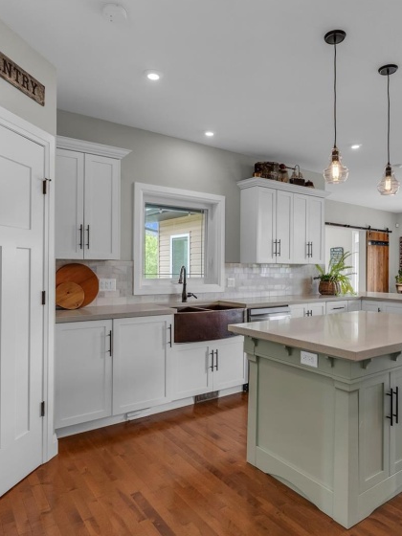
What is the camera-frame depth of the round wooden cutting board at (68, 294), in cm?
315.4
